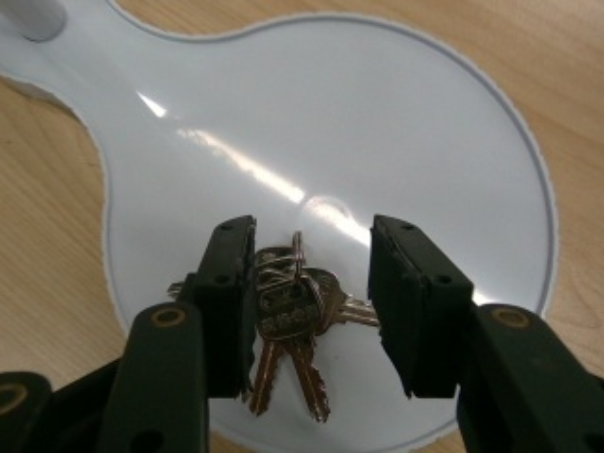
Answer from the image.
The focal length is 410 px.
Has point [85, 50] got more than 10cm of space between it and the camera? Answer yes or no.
yes

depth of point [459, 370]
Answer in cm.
around 7.7cm

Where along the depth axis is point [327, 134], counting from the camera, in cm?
around 16.1cm

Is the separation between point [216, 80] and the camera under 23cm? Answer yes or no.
yes

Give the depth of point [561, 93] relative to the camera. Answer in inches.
around 6.9in

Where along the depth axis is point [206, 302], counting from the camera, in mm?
around 74mm

